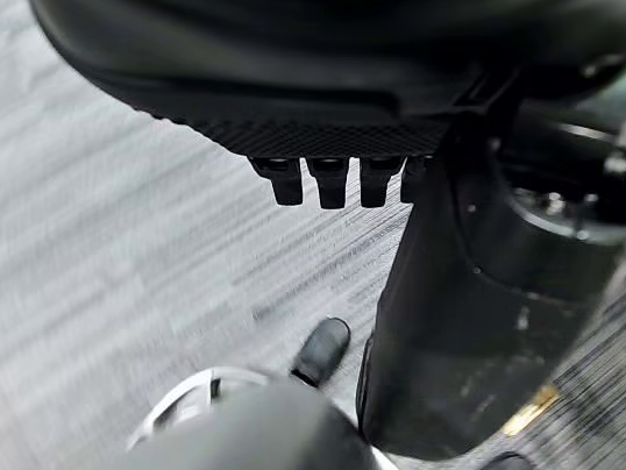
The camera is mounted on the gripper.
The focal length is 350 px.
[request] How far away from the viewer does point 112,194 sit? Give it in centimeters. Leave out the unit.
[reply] 70.0
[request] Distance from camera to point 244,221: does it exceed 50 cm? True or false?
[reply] true
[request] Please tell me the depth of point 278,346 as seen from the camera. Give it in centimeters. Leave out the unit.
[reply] 59.5
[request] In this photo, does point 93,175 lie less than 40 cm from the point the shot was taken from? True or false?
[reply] false
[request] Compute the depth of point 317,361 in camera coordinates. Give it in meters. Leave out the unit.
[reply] 0.559
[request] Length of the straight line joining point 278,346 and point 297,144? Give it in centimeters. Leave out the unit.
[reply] 55.2
